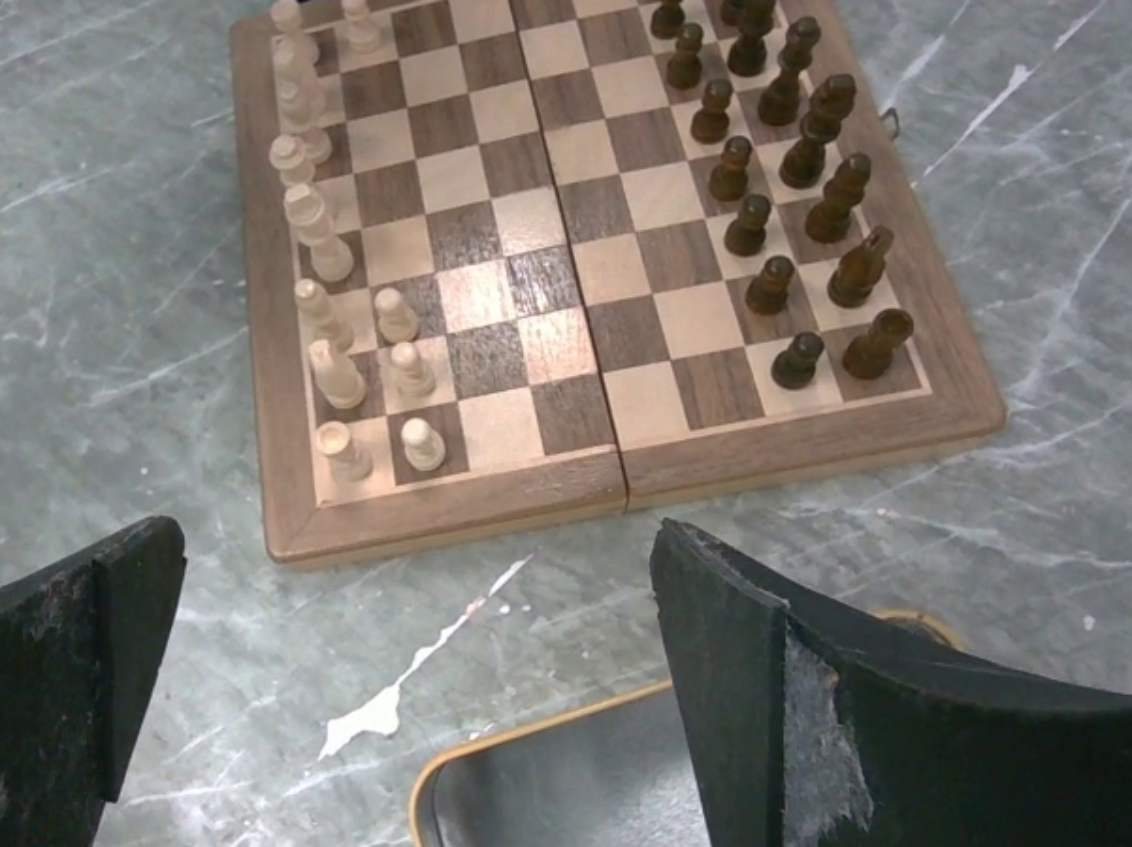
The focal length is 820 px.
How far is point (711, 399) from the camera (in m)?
0.32
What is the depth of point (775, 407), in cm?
31.4
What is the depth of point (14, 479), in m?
0.38
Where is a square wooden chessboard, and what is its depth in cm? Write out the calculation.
Pixel: (511, 177)
Opposite edges: (249, 296), (907, 177)
Apparent size = √((907 − 249)² + (296 − 177)²) = 669 px
True size ≈ 28.6 cm
Depth = focal length × true size / apparent size = 820 × 28.6 / 669 = 35.1 cm
